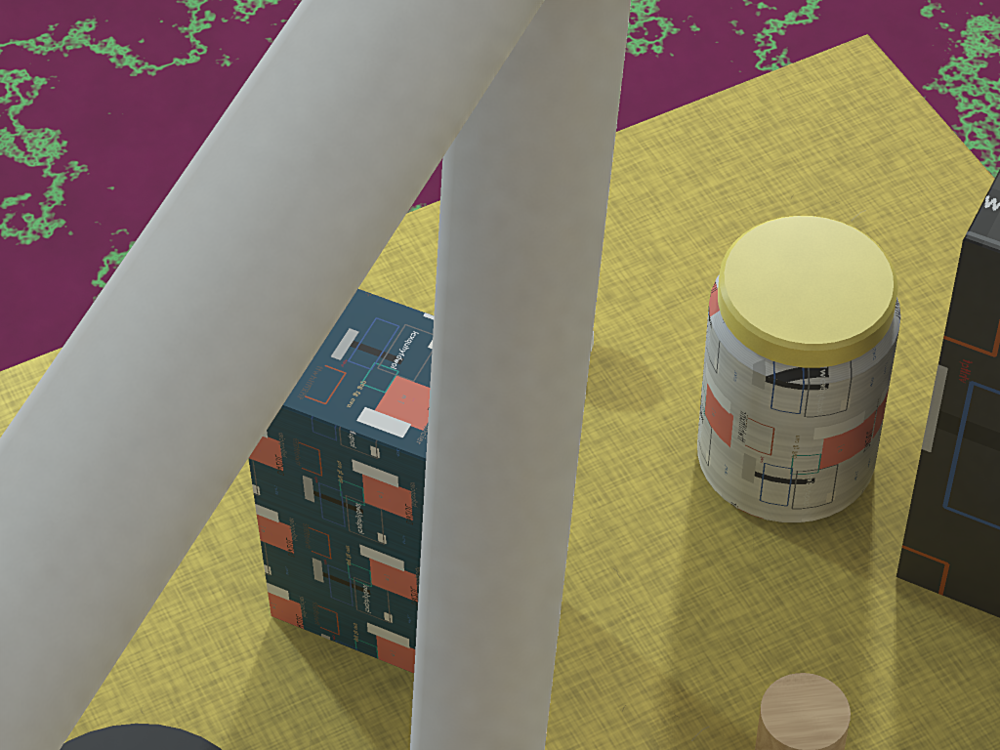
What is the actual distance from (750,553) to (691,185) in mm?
221

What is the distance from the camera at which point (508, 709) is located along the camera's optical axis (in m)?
0.710

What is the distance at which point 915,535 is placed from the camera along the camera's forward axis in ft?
3.565

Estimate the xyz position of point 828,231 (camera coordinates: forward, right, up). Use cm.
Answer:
(107.6, 13.8, 6.0)

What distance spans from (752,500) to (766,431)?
2.03 inches

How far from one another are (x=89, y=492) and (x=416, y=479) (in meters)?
0.525

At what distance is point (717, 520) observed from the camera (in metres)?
1.136

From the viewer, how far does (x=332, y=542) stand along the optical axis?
1.036m

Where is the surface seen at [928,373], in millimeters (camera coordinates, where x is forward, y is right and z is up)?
(1187, 199, 1)

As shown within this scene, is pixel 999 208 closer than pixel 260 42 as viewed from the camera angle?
Yes

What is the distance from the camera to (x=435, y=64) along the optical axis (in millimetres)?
489

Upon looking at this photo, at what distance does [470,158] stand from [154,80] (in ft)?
5.758

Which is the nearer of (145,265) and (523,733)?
(145,265)

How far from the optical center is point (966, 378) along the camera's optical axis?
39.28 inches

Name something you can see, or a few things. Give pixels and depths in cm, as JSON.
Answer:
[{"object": "jar", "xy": [797, 368], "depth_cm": 105.0}]

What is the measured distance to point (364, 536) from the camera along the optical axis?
102.1 cm

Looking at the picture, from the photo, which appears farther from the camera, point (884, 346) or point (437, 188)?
point (437, 188)

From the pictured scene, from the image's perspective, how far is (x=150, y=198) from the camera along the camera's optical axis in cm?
220.4
